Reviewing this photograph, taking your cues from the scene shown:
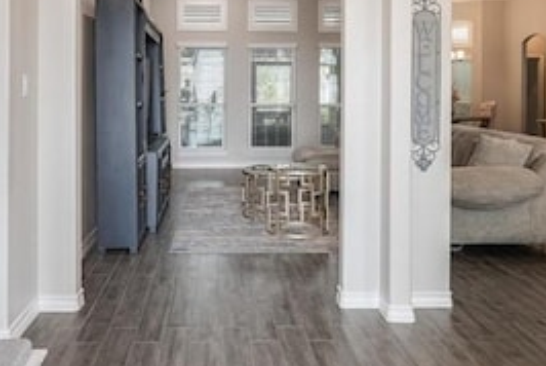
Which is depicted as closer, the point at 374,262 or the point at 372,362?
the point at 372,362

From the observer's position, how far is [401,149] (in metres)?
3.80

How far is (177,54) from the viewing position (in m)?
9.72

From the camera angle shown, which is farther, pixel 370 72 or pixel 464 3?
pixel 464 3

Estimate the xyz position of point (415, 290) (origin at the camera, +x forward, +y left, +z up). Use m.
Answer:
(4.12, -0.85, -0.64)

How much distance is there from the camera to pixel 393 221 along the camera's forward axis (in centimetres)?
386

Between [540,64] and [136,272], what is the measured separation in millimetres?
9939

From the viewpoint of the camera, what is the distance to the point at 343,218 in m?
4.07

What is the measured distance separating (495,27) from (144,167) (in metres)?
9.65

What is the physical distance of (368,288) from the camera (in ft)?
13.4

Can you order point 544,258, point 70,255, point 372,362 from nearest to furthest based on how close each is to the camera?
point 372,362, point 70,255, point 544,258

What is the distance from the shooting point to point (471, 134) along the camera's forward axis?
653cm

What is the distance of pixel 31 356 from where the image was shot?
2.08 metres

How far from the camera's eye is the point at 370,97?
4.00 metres

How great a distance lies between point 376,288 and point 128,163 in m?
2.16

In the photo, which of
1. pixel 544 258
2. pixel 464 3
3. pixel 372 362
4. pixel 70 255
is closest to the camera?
pixel 372 362

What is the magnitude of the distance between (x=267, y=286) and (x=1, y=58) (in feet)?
7.32

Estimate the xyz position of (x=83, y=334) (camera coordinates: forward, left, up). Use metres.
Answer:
(3.51, 1.03, -0.80)

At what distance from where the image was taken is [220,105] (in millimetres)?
9945

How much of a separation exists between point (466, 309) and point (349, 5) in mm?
1971

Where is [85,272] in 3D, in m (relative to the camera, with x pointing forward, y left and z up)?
(4.60, 1.35, -0.62)

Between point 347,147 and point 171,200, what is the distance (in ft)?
12.5
